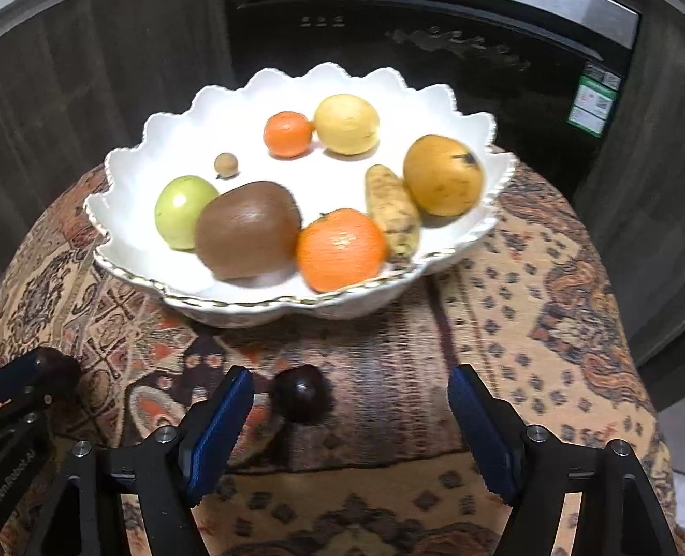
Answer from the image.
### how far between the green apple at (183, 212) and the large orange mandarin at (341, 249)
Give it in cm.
10.4

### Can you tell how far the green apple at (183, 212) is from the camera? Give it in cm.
17.7

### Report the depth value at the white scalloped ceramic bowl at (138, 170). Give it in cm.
20.6

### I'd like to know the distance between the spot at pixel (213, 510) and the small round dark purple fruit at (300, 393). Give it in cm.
7.7

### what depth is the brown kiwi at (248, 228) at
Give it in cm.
15.6

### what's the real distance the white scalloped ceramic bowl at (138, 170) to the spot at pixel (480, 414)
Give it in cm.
26.8

